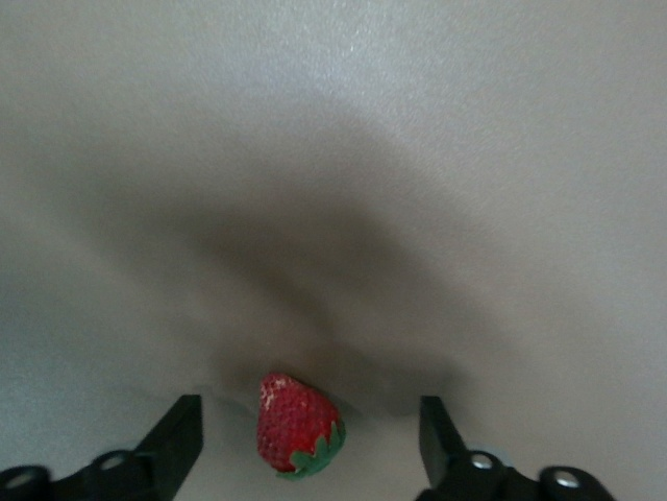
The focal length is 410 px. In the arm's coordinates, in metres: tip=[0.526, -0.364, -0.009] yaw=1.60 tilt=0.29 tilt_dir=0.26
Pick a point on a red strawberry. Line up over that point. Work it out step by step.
Red strawberry: pixel (299, 427)
Going straight down, the gripper lands at: (311, 407)
Error right in the picture ≈ -0.004 m
Error up in the picture ≈ 0.012 m (measured in the arm's xy plane; from this camera angle, the point appears below the landing spot)
Picture right, in the arm's axes = (cos(yaw), sin(yaw)) = (cos(1.60), sin(1.60)) = (-0.029, 1.000)
Picture up, in the arm's axes = (-sin(yaw), cos(yaw)) = (-1.000, -0.029)
Move = error right × picture right + error up × picture up = -0.004 × (-0.029, 1.000) + 0.012 × (-1.000, -0.029) = (-0.012, -0.004) m
Target = tip + move = (0.526, -0.364) + (-0.012, -0.004) = (0.514, -0.368) m
Length of the move = √((-0.012)² + (-0.004)²) = 0.013 m
Lined up before moving (within 0.02 m)? 0.013 < 0.02, so yes
